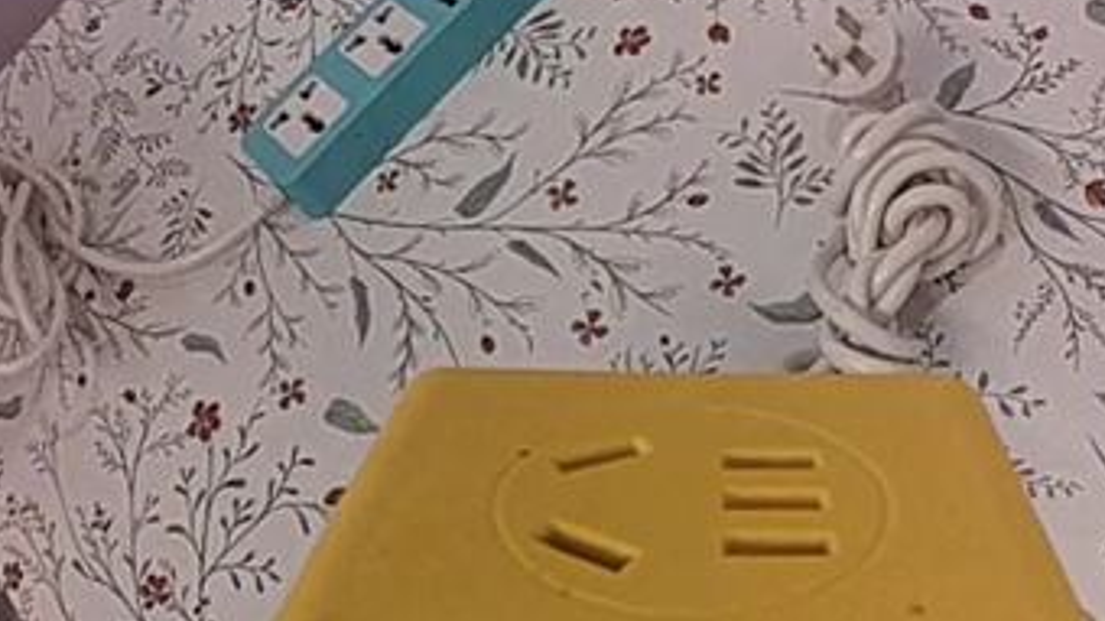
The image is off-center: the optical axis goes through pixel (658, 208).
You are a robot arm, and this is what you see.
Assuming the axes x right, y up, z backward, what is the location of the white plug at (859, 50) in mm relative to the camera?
(70, 54, -379)

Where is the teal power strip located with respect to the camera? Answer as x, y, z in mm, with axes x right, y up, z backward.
(-128, 51, -477)

